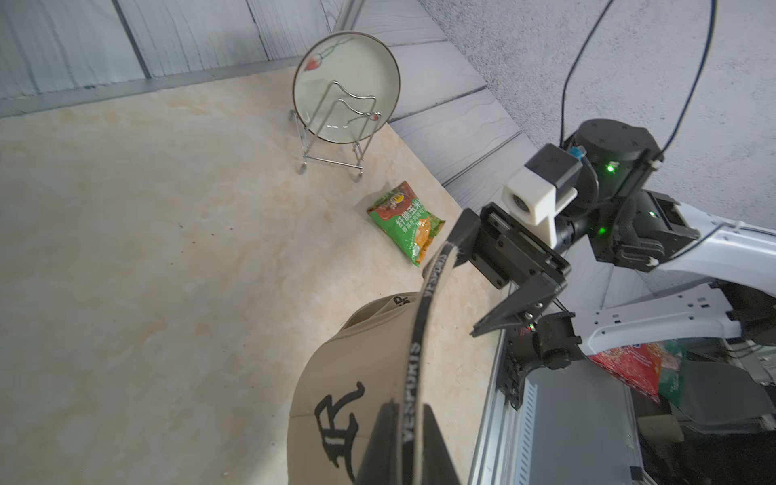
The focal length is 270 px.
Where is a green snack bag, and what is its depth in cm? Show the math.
Position in the image: (400, 214)
Edges: (384, 194), (430, 243)
Apparent size = √((430 − 384)² + (243 − 194)²) = 67 px
Actual size ≈ 12.8 cm
Depth = focal length × actual size ÷ apparent size = 270 × 12.8 ÷ 67 = 51.6 cm
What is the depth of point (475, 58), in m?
0.59
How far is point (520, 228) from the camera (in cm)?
25.7
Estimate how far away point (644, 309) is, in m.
0.45
